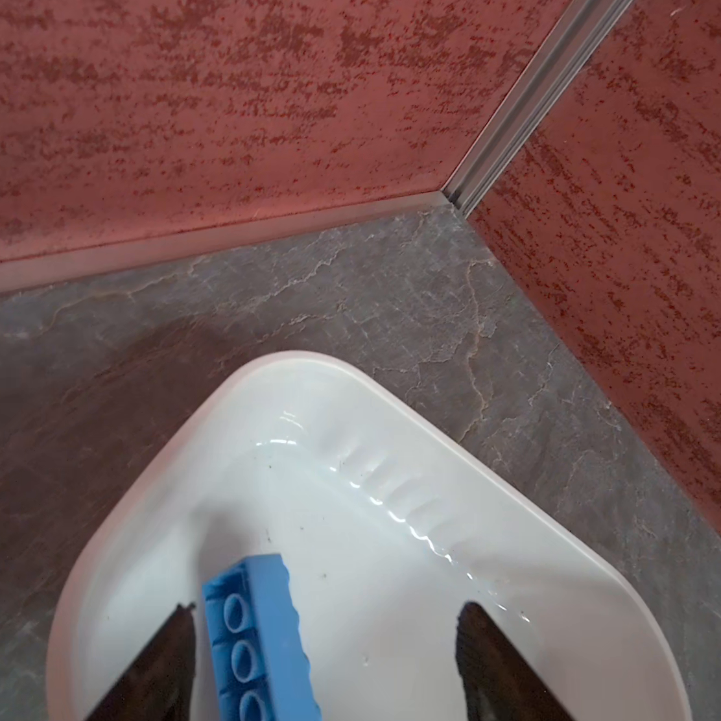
Prompt: What distance separates the blue brick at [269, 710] from the camera?
(A) 15.3 cm
(B) 23.6 cm
(C) 6.5 cm
(D) 10.0 cm
Response: (A)

Prompt: I'd like to know the vertical offset, gripper frame, from my fingers' line to the blue brick.
(A) down 7.8 cm
(B) up 7.8 cm
Response: (A)

Prompt: Estimate the left/right move needed to align the gripper with the blue brick. I need it in cm.
Response: Left 1.9 cm

